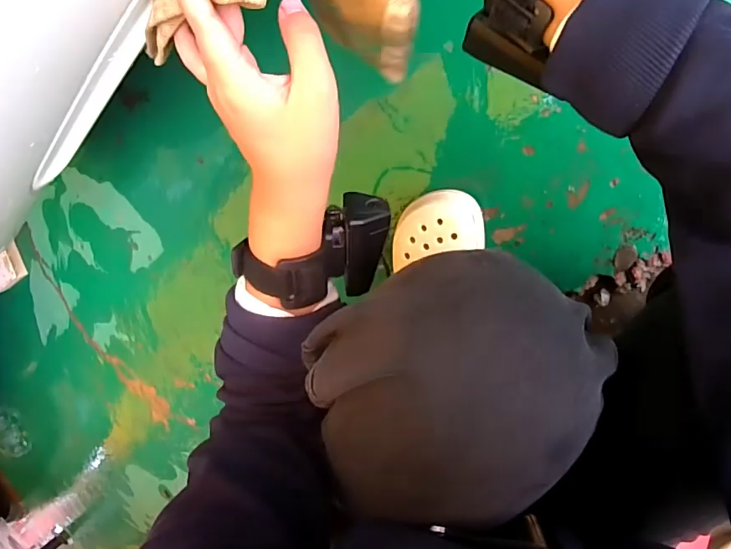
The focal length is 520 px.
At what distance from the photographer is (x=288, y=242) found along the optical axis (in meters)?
0.298

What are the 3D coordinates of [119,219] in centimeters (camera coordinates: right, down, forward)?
(-41.1, -8.6, 79.0)

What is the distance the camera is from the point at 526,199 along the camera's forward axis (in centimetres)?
55.7

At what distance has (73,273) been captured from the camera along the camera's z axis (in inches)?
35.28

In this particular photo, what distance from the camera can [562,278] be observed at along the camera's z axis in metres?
0.570

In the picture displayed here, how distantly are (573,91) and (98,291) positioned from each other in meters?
0.906

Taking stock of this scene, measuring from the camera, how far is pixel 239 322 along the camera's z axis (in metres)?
0.327

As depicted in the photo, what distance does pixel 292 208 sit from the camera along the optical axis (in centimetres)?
28.6

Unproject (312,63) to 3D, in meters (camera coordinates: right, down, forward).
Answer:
(-0.026, -0.106, 0.245)

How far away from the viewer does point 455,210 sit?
53.2 cm

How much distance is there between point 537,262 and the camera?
0.571 metres

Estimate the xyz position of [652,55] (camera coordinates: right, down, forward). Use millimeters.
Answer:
(113, -81, 164)

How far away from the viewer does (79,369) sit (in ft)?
3.467
